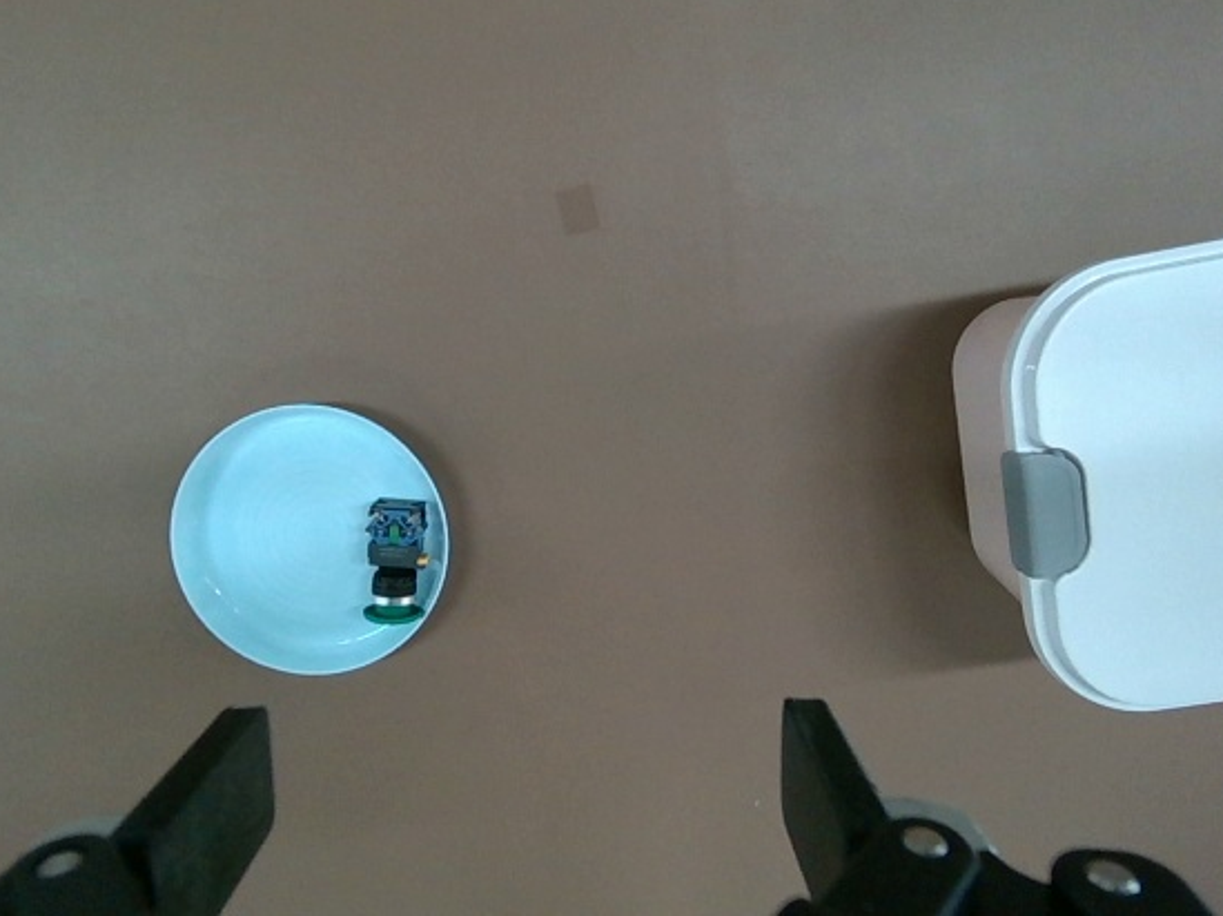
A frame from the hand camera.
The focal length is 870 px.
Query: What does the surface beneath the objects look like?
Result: A plain brown, flat surface
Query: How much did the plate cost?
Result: Can't tell from the photo
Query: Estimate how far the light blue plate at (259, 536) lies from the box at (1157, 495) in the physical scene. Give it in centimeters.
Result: 53.2cm
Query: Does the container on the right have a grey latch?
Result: Yes, it does
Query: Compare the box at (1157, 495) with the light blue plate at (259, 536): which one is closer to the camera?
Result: the box
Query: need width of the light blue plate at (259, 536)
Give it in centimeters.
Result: 18.4cm
